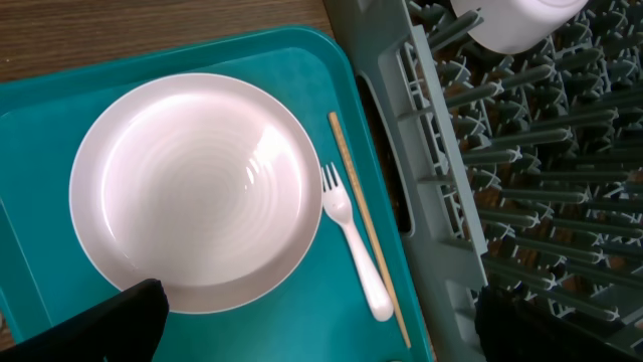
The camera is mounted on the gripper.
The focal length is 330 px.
[request] How far is the white bowl @ x=195, y=184 in front of your fingers, counting only the gripper's forward direction? (in inches) A rough figure will do. Use a full sentence.
[reply] Along the tool axis, the white bowl @ x=195, y=184 sits beyond the tool tip by 7 inches.
[request] How far is the white fork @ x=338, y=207 in front of your fingers, counting only the gripper's forward direction? (in inches) A rough figure will do. Use a full sentence.
[reply] Along the tool axis, the white fork sits beyond the tool tip by 7 inches.
[request] How far is the thin wooden stick in front of your fingers, counting only the gripper's forward direction? (in inches) A rough figure will do. Use a full sentence.
[reply] Along the tool axis, the thin wooden stick sits beyond the tool tip by 8 inches.
[request] which way to nudge the arm for the thin wooden stick, left or right
Use a full sentence.
[reply] Compared with the jaws, the thin wooden stick is off to the right.
[request] What left-right shift would put the TCP in line with the white bowl @ x=195, y=184? (in inches) A rough figure will do. Use a full sentence.
[reply] To line the gripper up with the white bowl @ x=195, y=184, it needs to move 4 inches left.
[request] Within 2 inches, is the end effector aimed at the white fork?
[reply] No.
